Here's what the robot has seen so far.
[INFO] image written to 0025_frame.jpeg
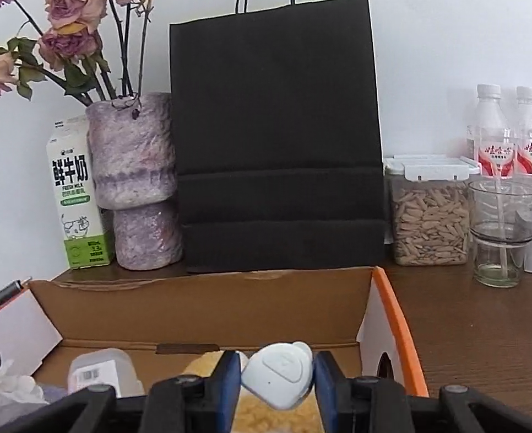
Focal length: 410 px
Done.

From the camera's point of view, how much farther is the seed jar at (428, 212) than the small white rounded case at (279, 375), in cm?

32.6 cm.

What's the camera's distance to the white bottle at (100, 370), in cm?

20.5 cm.

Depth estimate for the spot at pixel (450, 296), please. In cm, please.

39.4 cm.

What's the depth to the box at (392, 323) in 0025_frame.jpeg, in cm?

22.8 cm.

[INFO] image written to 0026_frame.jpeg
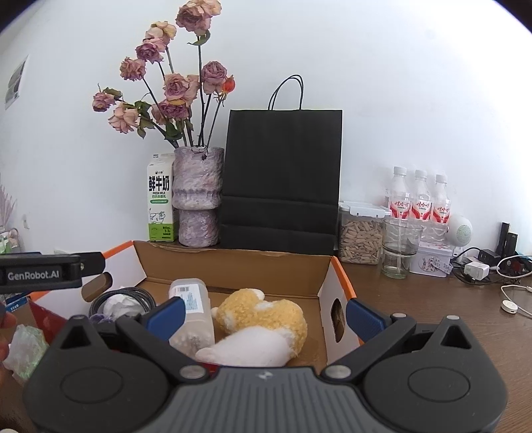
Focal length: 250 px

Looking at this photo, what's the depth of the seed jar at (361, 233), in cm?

50.1 cm.

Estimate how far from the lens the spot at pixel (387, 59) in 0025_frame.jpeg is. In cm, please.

52.2 cm.

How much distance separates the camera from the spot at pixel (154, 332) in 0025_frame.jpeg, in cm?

34.6 cm.

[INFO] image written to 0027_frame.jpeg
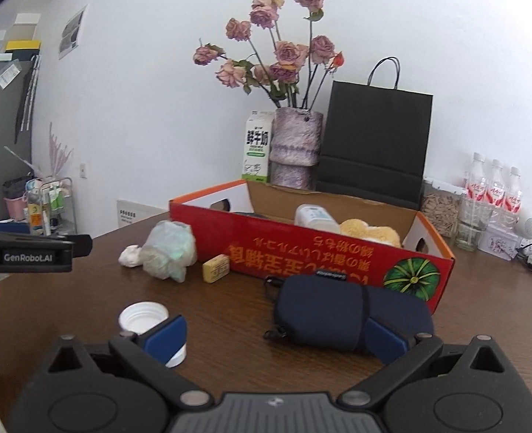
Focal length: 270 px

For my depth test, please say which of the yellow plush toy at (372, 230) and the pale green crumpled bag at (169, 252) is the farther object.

The yellow plush toy.

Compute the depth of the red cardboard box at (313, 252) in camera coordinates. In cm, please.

27.1 cm.

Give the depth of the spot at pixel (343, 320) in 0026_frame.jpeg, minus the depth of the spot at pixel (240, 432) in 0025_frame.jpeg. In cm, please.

6.7 cm.

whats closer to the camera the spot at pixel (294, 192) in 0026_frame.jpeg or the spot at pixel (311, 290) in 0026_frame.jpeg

The spot at pixel (311, 290) in 0026_frame.jpeg.

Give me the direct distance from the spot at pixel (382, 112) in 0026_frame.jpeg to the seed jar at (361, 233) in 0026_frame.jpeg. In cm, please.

32.1 cm.

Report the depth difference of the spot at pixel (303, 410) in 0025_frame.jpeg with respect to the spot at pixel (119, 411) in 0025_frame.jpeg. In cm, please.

10.0 cm.

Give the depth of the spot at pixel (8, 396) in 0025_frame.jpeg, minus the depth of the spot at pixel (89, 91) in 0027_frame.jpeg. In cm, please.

-99.1 cm.

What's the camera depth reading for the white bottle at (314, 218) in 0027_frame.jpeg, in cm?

32.1 cm.

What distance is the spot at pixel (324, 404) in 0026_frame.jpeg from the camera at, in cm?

4.4 cm.

